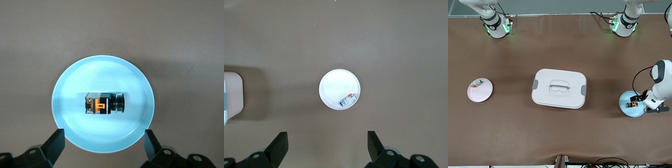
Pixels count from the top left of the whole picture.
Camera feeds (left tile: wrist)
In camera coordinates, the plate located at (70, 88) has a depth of 25.1 cm.
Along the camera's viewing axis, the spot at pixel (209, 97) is 26.4 cm out.
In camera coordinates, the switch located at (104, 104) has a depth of 22.5 cm.
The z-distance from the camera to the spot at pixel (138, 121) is 26.3 cm.
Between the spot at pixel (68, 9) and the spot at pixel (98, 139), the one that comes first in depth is the spot at pixel (68, 9).
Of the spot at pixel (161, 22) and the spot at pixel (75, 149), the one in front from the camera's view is the spot at pixel (161, 22).
